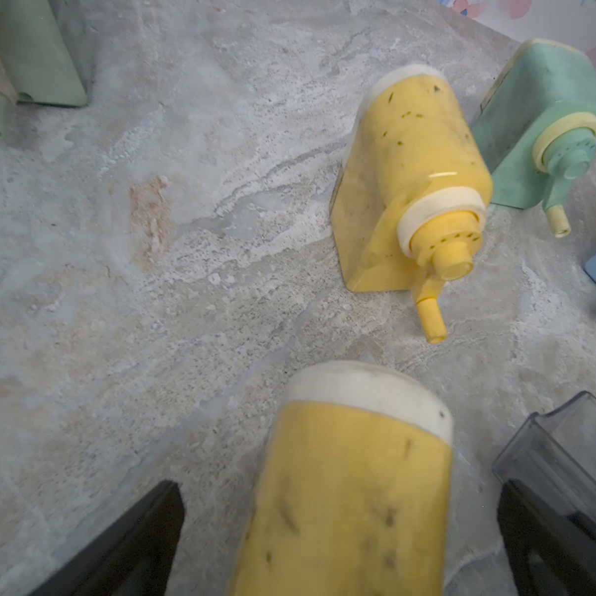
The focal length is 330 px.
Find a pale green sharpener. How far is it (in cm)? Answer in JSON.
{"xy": [549, 116], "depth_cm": 19.0}
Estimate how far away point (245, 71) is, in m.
0.242
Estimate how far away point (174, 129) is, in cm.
20.2
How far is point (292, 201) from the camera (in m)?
0.201
